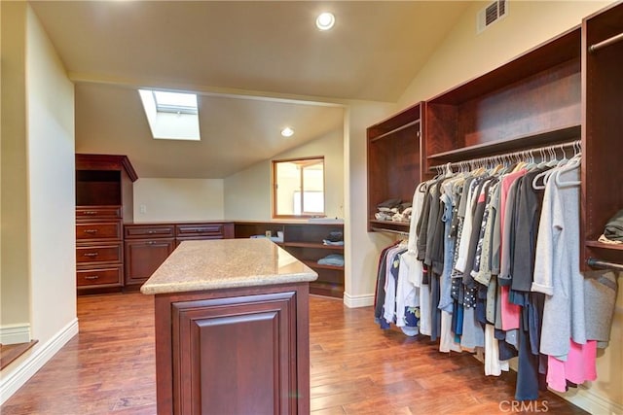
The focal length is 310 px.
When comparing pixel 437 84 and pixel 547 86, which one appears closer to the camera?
pixel 547 86

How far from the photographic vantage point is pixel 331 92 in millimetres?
3193

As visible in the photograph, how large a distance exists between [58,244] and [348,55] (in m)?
2.86

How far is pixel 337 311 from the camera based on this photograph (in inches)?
130

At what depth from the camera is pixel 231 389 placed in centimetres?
119

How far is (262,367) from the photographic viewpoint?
1221mm

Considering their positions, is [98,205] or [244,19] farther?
[98,205]

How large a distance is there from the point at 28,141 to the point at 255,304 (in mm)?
2006

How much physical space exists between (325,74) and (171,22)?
133 cm

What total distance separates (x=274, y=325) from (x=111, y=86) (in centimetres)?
269

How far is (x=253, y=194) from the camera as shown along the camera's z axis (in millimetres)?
4867

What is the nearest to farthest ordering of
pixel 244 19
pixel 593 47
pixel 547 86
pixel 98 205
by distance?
pixel 593 47, pixel 547 86, pixel 244 19, pixel 98 205

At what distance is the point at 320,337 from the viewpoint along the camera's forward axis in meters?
2.66

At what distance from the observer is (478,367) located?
2.18m

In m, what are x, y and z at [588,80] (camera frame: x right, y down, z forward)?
(1.24, -0.57, 1.38)

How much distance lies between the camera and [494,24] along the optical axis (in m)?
2.27

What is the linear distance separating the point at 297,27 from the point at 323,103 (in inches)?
37.7

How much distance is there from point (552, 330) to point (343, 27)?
2395 millimetres

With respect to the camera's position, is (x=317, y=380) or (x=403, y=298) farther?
(x=403, y=298)

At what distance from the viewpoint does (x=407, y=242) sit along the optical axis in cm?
272

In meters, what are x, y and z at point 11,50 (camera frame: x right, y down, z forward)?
(-1.94, -1.02, 1.99)

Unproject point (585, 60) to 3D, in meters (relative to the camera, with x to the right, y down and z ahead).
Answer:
(1.23, -0.66, 1.38)

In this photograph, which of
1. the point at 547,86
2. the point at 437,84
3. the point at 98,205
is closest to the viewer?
the point at 547,86
